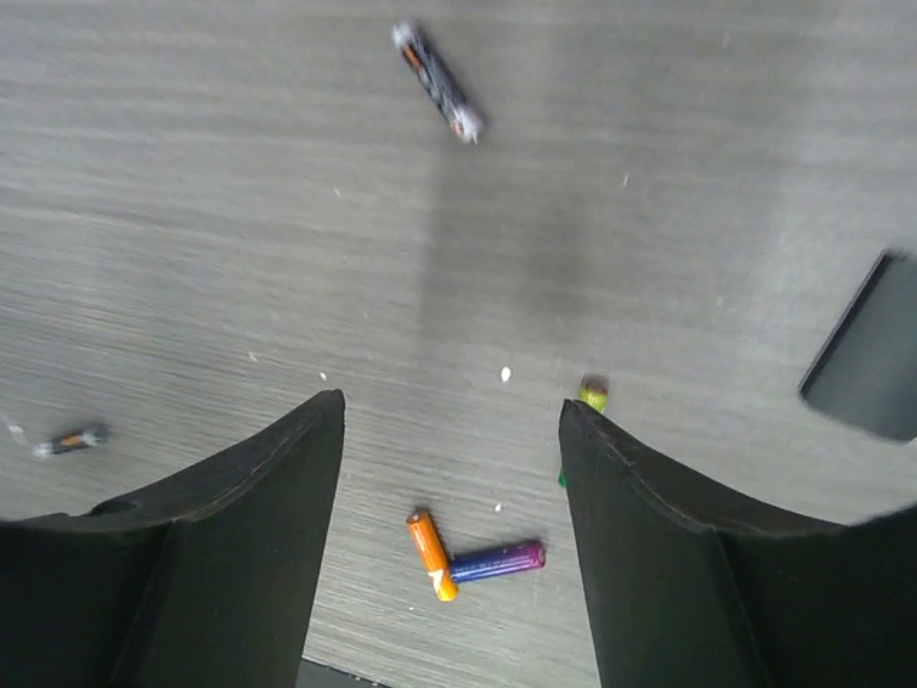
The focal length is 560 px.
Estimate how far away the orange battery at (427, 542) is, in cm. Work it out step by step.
Physical span ≈ 4.4 cm
Opposite edges: (415, 511), (450, 599)
Span in pixels = sqrt((450 - 415)^2 + (599 - 511)^2) = 95 px
Depth = focal length * physical span / span in pixels = 560 * 4.4 / 95 = 25.9 cm
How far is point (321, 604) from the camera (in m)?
0.288
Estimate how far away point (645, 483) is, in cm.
8.9
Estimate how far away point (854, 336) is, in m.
0.181
